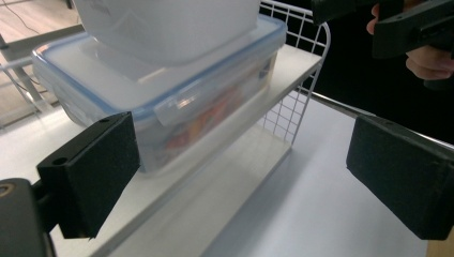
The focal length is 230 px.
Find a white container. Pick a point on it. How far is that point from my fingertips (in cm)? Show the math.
Where the fingertips would meet: at (247, 132), depth ≈ 11.2 cm
White container: at (167, 31), depth ≈ 14.2 cm
Forward = object depth − fingertip depth = 14.2 − 11.2 = 3.0 cm
Right of the fingertips ≈ -4.6 cm
Down from the fingertips ≈ -6.2 cm
Total distance = √(forward² + right² + down²) = √(3.0² + (-4.6)² + (-6.2)²) = 8.3 cm
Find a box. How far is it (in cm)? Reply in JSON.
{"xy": [180, 99], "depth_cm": 14.4}
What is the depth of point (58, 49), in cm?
17.2
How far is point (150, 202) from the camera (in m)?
0.16
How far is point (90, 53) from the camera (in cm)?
17.0
